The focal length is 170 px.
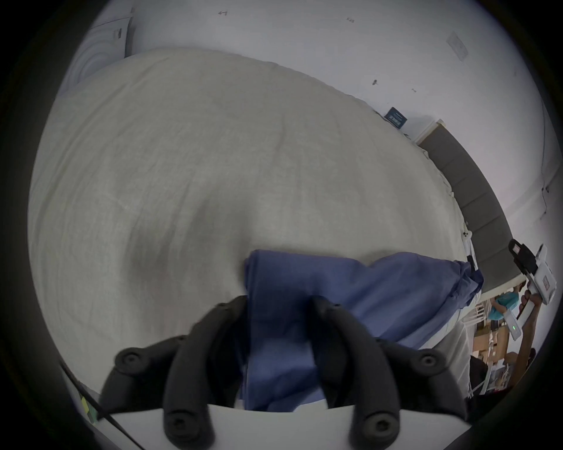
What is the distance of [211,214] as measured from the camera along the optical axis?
0.437 ft

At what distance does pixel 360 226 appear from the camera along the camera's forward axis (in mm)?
199

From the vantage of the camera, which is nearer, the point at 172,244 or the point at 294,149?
the point at 172,244

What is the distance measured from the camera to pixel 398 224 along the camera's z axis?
24.6cm

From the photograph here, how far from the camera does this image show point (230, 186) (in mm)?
152

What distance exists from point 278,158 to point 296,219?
84 mm

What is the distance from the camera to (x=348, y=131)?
334 mm

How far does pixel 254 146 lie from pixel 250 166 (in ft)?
0.126

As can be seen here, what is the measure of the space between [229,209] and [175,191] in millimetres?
53

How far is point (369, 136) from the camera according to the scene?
15.32 inches

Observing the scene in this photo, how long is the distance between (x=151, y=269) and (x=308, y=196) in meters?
0.167

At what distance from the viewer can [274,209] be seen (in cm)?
15.9

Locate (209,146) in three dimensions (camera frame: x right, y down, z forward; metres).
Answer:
(-0.083, -0.091, 0.165)

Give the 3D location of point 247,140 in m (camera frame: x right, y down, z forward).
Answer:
(-0.044, -0.108, 0.190)

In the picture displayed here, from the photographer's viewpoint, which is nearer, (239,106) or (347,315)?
(347,315)

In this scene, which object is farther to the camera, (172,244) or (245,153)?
(245,153)

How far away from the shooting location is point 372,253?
187mm

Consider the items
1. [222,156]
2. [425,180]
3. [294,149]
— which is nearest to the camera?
[222,156]

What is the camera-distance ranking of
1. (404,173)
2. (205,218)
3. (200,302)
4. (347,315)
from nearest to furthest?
(347,315)
(200,302)
(205,218)
(404,173)

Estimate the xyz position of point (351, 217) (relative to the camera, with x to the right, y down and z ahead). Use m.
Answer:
(0.087, -0.011, 0.199)

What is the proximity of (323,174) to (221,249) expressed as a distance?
16.4 cm

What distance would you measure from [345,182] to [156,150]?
248mm

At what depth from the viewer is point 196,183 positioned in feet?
0.459
